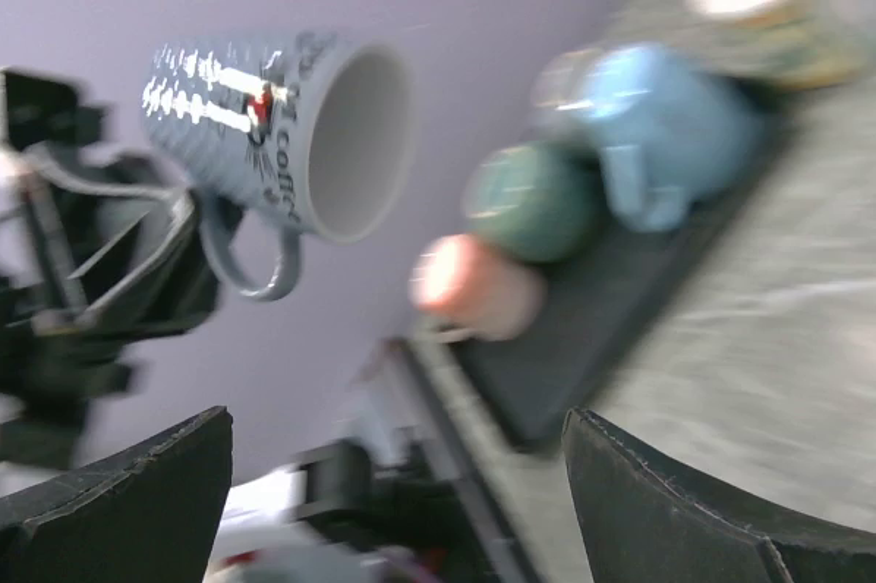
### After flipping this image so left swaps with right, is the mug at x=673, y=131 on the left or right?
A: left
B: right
A

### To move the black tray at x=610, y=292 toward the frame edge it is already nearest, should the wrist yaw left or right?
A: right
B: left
B

